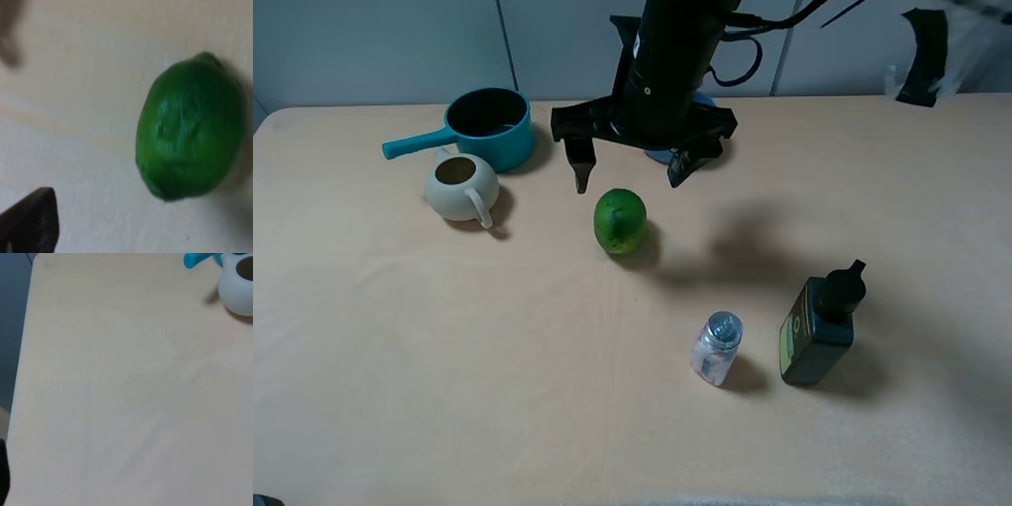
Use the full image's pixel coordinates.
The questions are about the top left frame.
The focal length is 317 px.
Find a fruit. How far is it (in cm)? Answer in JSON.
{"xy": [189, 127], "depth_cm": 15.9}
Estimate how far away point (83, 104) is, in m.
0.229
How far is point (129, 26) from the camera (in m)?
0.211
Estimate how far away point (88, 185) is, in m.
0.243
